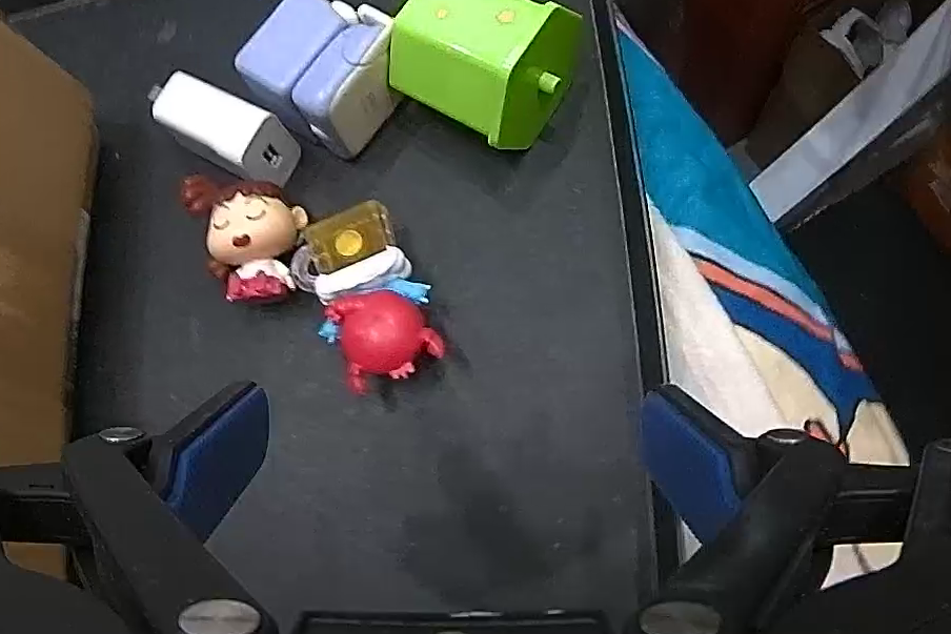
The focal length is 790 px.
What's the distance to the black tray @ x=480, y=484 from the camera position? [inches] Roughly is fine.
10 in

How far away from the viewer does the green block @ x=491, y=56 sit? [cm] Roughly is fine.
25 cm

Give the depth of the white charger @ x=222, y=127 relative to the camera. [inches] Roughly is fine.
11 in

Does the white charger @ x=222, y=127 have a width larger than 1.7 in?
no

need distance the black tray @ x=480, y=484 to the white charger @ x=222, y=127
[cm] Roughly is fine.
15 cm

